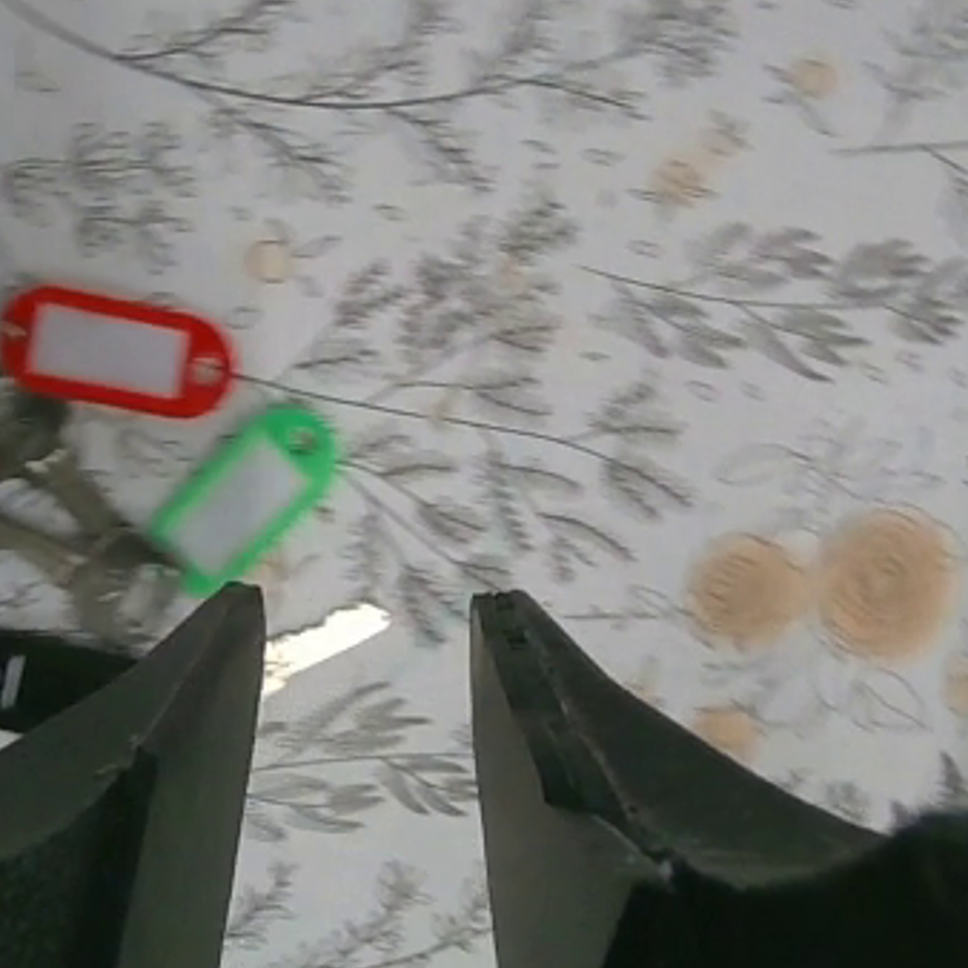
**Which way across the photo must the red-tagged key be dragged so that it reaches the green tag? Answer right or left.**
right

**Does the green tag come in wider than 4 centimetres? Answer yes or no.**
no

